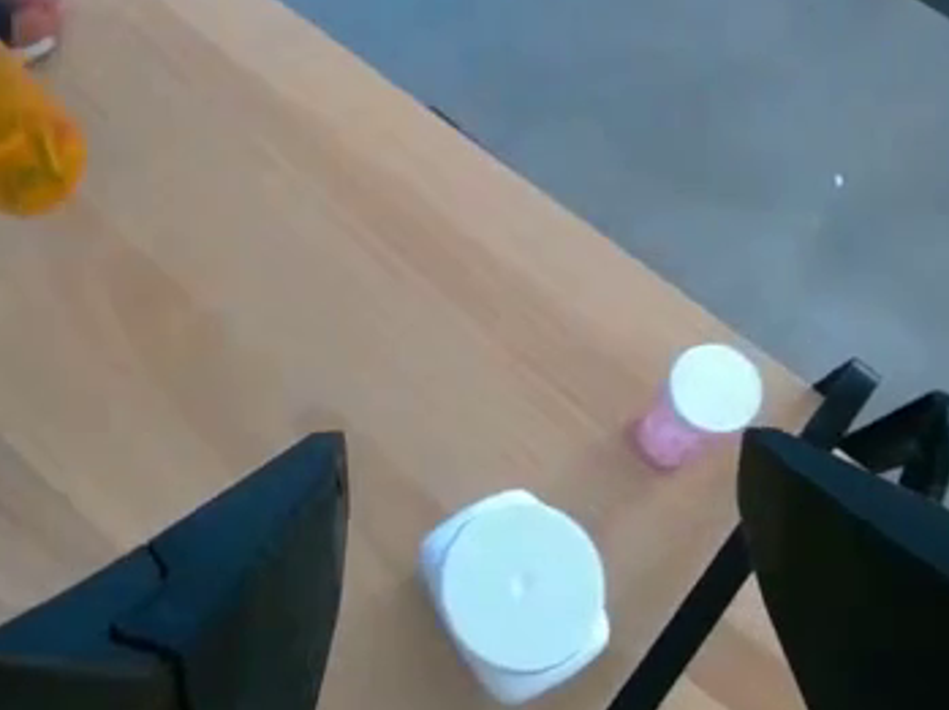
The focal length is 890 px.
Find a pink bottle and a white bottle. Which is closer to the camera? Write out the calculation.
Pink bottle: pixel (697, 403), depth ≈ 24.9 cm
White bottle: pixel (518, 594), depth ≈ 20.8 cm
Depths: 20.8 < 24.9
Closer to the camera: white bottle
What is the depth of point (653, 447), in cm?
29.9
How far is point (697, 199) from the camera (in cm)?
148.0
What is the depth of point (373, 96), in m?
0.358
